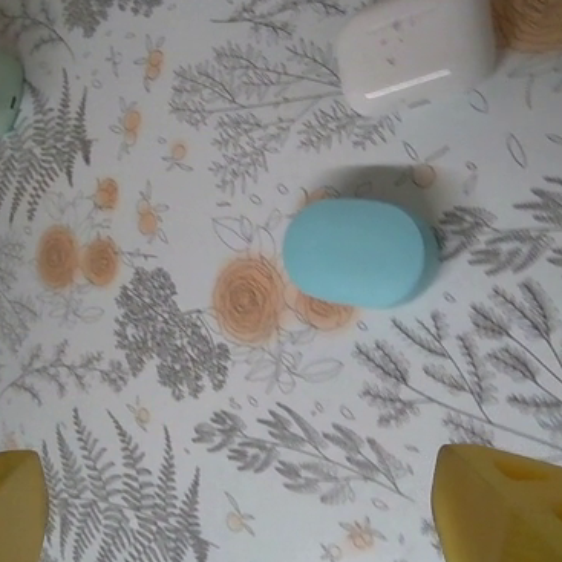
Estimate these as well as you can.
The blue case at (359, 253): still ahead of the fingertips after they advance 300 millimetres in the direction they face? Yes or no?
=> no
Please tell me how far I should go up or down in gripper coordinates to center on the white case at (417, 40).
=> The gripper's vertical error to the white case at (417, 40), expressed in its own frame, is 48 millimetres up.
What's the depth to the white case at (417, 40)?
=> The camera is 219 millimetres from the white case at (417, 40).
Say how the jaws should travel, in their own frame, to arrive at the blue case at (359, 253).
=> Using the gripper's own axes, the move from the fingertips to the blue case at (359, 253) is 47 millimetres right, 24 millimetres down and 131 millimetres forward.
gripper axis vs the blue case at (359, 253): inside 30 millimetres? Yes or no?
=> no
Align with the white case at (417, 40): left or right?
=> Right!
